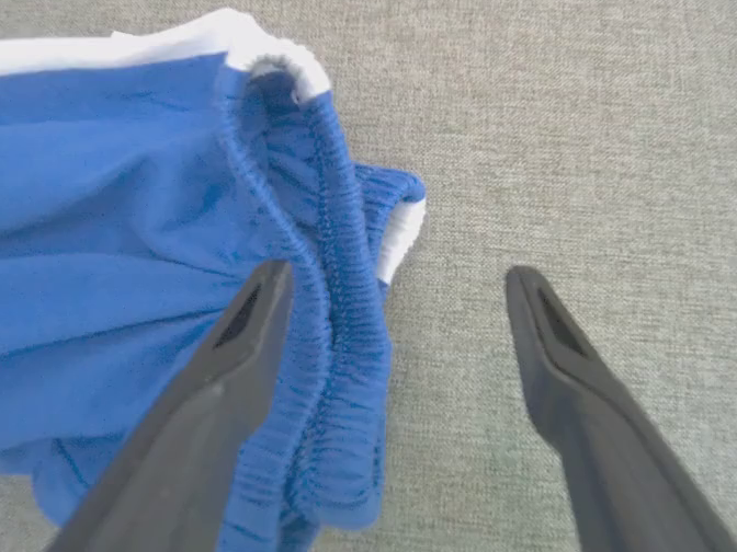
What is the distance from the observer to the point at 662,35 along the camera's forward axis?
0.501ft

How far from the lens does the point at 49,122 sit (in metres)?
0.162

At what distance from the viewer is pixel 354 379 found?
12.9 centimetres

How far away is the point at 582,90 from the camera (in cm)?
15.2

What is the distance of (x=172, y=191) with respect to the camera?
14.6 centimetres

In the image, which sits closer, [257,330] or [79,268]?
[257,330]

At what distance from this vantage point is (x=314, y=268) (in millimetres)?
125

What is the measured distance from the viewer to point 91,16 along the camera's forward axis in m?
0.175

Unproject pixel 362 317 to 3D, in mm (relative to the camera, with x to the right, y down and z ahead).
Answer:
(-1, 10, 130)

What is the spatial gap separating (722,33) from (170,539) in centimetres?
18.5

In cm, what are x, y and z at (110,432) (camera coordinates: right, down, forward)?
(-6.5, 3.9, 14.0)

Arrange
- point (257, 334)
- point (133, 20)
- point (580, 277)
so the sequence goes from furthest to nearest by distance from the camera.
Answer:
1. point (133, 20)
2. point (580, 277)
3. point (257, 334)

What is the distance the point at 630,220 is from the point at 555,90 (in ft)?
0.141

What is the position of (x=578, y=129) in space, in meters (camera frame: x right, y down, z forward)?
(0.060, -0.041, 0.150)

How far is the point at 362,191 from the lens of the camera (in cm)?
14.0

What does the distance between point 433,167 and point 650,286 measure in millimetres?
66

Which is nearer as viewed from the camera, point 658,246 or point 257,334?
point 257,334

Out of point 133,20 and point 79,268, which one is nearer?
point 79,268

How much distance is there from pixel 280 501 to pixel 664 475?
0.252 feet

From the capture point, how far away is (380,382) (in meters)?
0.129

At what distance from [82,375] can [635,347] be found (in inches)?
5.58

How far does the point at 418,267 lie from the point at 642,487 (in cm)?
9.0

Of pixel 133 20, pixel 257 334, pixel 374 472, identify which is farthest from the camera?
pixel 133 20
